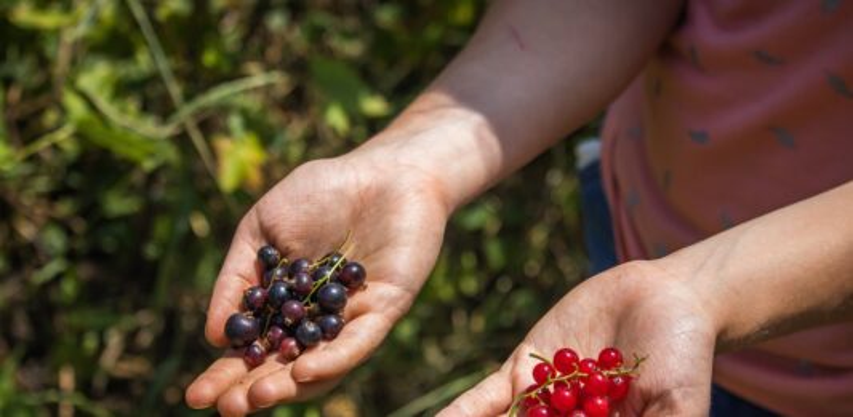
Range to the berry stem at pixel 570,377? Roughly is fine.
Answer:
Approximately 79cm.
